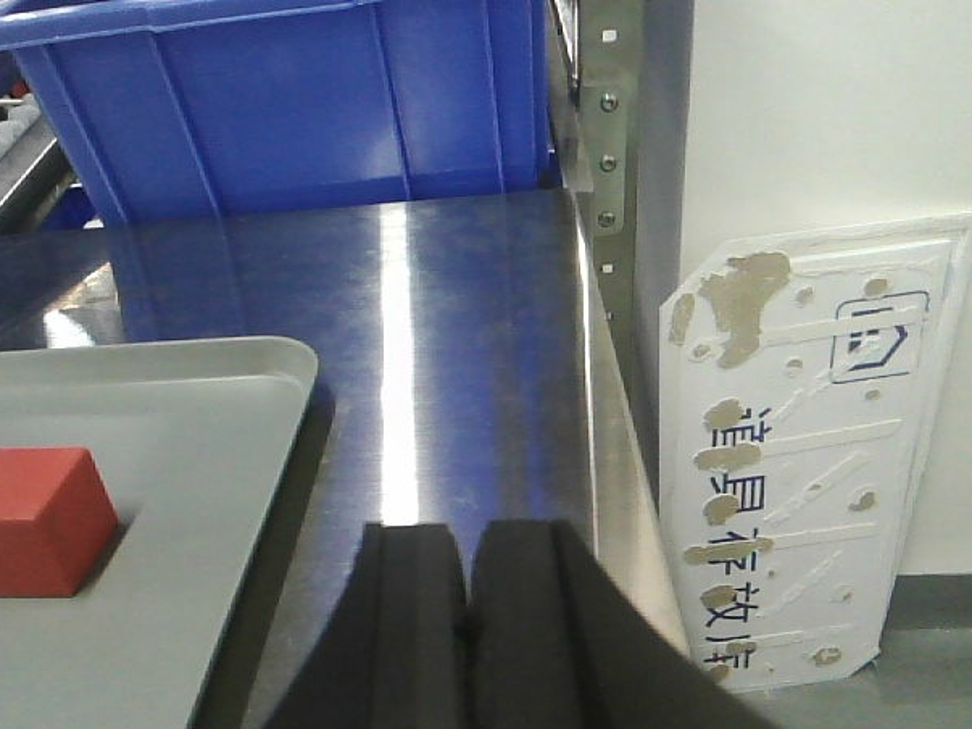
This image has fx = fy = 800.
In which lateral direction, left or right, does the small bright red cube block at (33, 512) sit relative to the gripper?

left

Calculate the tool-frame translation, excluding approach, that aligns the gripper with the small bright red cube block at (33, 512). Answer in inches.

5.1in left, then 2.3in down

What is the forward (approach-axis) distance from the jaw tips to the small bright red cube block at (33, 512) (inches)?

4.4in

